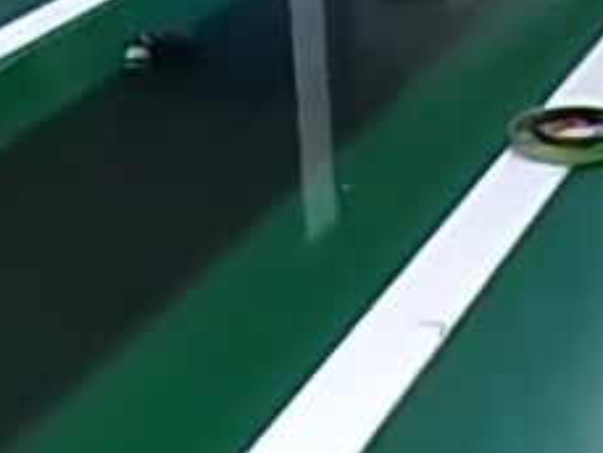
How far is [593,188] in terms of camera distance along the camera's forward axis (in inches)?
32.40

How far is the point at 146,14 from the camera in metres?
1.42

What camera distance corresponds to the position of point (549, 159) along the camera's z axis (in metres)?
0.85

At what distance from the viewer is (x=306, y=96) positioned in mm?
1653

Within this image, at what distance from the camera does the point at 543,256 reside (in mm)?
766

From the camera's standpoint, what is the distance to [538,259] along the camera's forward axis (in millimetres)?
763

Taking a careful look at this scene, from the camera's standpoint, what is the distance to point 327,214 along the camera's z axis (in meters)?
1.75
